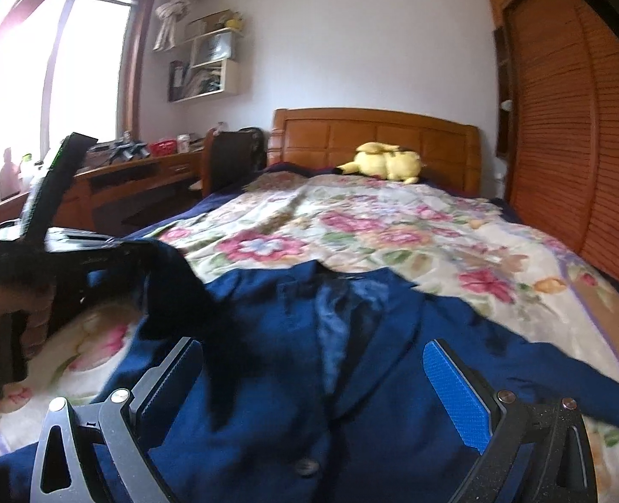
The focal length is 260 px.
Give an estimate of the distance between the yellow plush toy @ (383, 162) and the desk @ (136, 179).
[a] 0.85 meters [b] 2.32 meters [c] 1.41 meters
[c]
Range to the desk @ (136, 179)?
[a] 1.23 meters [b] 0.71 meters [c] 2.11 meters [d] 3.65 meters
[a]
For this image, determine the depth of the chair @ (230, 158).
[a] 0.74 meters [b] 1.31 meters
[b]
